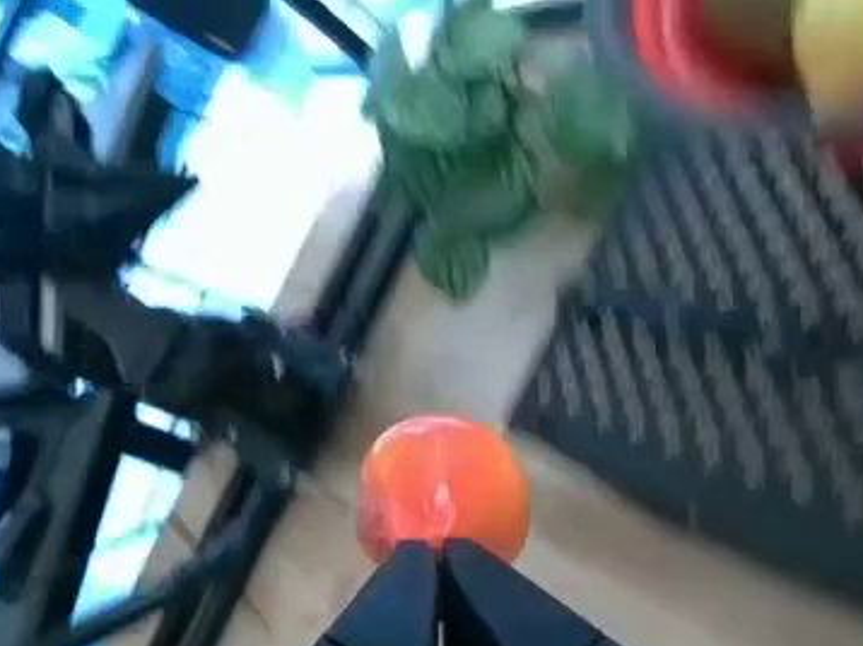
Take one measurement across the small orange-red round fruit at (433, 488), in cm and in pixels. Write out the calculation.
Real span ~ 2.9 cm
Endpoints: (362, 488), (526, 488)
Span in the image = 526 - 362 = 164 px
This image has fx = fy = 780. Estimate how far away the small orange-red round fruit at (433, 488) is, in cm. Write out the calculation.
Distance from the camera = focal length * real span / span in the image = 780 * 2.9 / 164 = 13.8 cm
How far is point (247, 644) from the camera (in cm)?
64.8
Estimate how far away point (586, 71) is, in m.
0.461
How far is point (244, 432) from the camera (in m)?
0.683
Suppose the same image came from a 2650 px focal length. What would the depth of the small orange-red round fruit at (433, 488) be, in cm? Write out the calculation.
Distance from the camera = focal length * real span / span in the image = 2650 * 2.9 / 164 = 46.9 cm
